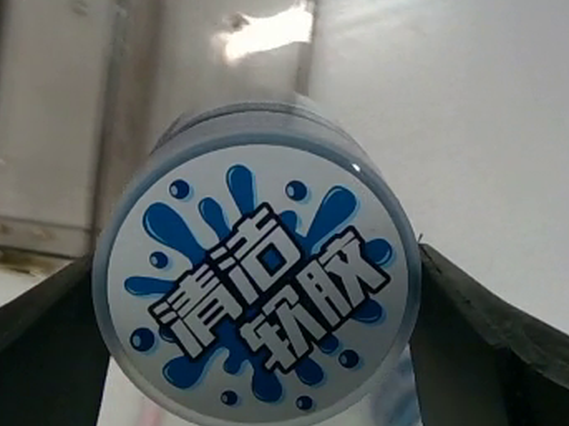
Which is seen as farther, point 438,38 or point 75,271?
point 438,38

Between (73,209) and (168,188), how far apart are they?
221 millimetres

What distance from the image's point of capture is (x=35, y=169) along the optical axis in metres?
0.32

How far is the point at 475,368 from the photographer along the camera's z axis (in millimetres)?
93

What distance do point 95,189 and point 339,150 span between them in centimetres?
22.9

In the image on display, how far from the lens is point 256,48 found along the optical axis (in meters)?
0.31

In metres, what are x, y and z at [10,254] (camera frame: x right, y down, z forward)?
(-0.136, 0.020, 0.327)

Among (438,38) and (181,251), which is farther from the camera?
(438,38)

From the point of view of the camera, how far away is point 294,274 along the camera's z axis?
122 millimetres

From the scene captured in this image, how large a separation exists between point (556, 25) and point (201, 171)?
0.813 ft

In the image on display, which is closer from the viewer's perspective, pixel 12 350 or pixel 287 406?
pixel 12 350

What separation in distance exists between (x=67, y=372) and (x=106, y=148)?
22.2 cm

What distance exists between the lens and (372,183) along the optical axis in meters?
0.12

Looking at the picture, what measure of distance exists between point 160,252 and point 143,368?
2.3 cm

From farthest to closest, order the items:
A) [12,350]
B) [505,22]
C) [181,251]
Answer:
1. [505,22]
2. [181,251]
3. [12,350]

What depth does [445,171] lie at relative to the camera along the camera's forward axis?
1.021 ft

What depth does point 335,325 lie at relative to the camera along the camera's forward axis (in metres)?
0.12

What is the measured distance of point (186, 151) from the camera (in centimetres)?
11.6

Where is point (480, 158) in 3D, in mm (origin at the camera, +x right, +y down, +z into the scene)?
(93, -26, 310)

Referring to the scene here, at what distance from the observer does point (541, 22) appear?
30.3 cm

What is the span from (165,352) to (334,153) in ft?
0.16

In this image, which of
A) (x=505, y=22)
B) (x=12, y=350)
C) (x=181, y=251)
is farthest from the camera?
(x=505, y=22)

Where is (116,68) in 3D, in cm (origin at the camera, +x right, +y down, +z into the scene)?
(-8.1, -7.0, 31.5)
